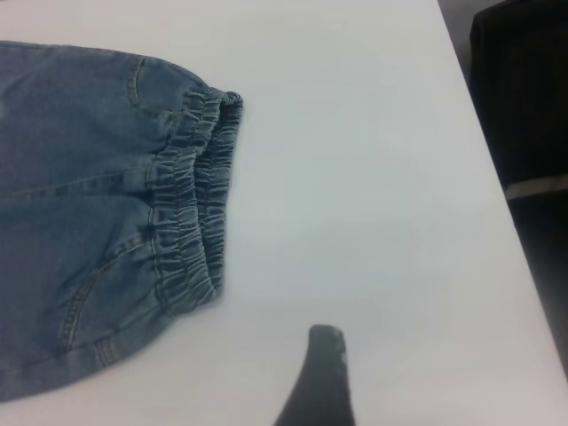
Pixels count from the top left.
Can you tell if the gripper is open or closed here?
No, only one dark, blurry shape shows at the bottom edge, so it's not clear whether the gripper is open or closed.
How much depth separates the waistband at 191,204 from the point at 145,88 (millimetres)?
80
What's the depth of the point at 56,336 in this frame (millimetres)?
448
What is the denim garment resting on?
The denim garment is lying on a white surface.
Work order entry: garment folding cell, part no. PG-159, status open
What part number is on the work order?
PG-159
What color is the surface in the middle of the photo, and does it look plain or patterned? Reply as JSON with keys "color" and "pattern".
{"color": "white", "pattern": "plain"}
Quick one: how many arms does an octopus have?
Eight arms
